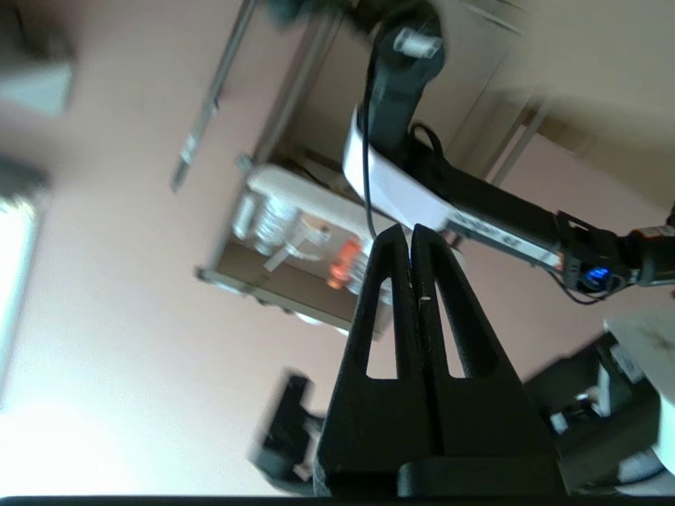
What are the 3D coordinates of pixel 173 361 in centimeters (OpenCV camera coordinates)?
(-55.3, 36.8, 157.5)

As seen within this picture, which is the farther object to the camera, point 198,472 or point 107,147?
point 198,472

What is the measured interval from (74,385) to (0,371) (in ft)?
0.735

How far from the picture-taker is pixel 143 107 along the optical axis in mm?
1184

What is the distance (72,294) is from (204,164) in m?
0.607

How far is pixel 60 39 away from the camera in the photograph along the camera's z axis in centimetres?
107.8

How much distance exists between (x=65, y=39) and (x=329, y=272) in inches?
33.28

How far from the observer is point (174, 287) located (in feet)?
4.725

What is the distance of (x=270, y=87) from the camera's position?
3.838 feet

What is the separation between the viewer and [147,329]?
59.36 inches

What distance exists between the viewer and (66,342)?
59.89 inches

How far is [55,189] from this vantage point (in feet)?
4.180

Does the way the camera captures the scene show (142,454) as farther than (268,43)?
Yes

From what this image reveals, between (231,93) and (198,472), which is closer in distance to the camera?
(231,93)

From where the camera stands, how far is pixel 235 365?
159.5 cm

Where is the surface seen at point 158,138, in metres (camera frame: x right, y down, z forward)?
(-0.466, -0.299, 1.221)

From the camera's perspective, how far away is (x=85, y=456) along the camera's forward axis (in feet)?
5.780

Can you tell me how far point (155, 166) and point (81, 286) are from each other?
0.468 meters

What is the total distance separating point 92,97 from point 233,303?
68.4cm

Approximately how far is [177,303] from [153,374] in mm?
312

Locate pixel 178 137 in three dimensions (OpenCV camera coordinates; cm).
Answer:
(-41.3, -30.3, 122.2)
